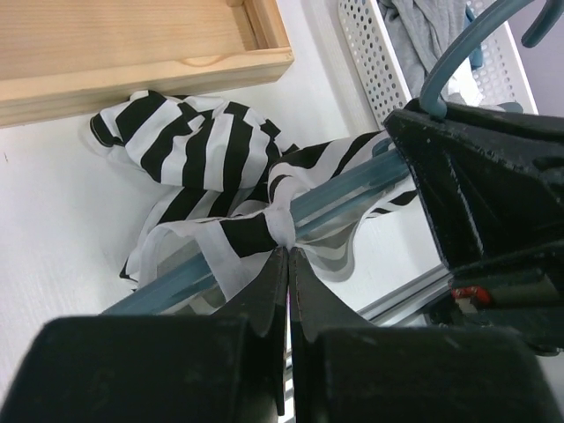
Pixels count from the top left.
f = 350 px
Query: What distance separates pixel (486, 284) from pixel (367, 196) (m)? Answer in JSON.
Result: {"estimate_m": 0.066}
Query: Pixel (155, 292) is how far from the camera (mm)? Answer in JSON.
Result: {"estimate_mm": 147}
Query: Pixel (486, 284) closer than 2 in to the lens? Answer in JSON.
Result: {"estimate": false}
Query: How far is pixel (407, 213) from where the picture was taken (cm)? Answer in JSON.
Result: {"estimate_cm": 48.4}
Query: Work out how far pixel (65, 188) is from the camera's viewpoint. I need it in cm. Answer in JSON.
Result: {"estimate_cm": 31.7}
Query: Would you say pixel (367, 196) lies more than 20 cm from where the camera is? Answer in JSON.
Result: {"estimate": false}
